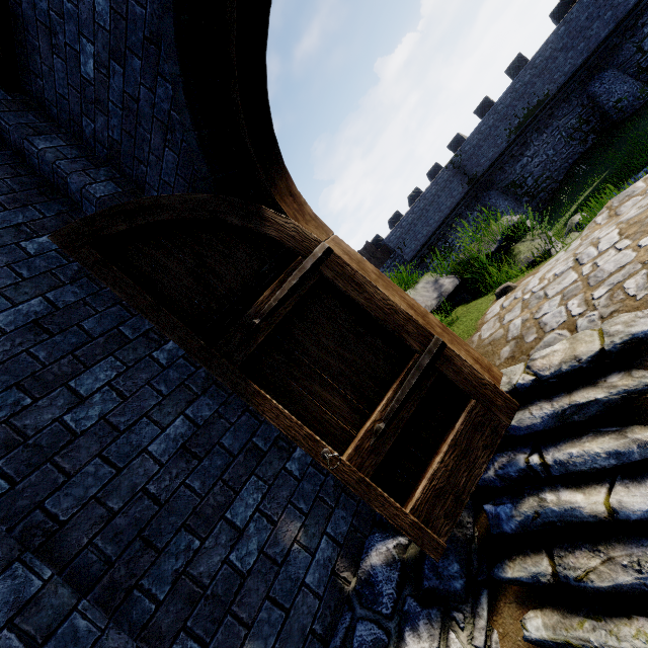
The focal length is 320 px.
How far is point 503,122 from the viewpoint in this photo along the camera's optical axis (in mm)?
22547

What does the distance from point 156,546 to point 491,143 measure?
29.0 m

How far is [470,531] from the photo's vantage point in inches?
104

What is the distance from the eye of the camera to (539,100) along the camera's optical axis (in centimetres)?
2122

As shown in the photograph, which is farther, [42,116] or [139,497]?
[42,116]

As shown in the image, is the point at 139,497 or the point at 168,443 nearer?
the point at 139,497

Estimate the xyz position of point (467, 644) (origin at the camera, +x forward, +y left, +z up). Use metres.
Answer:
(2.13, -0.94, -2.11)

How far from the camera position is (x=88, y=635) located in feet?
5.12

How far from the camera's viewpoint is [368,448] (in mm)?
2318

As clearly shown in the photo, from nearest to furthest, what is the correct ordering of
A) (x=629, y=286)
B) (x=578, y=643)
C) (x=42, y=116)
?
(x=578, y=643)
(x=629, y=286)
(x=42, y=116)

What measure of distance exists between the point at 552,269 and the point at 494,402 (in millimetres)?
2437

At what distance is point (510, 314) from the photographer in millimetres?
4047

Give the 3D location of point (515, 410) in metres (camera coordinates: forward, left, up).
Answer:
(2.60, -1.54, -0.69)

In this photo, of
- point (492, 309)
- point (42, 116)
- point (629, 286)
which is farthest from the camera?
point (492, 309)

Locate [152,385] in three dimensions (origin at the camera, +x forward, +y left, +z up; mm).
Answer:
(2648, 1403, -501)

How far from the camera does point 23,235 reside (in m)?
2.87

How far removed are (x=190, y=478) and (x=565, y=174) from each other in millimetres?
29353

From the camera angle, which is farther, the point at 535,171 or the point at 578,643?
the point at 535,171

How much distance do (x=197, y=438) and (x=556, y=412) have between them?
2807 millimetres

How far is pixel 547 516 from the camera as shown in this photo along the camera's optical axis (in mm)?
2289

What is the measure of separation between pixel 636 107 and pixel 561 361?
26313 millimetres

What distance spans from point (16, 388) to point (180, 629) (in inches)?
74.0

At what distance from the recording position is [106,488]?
213cm
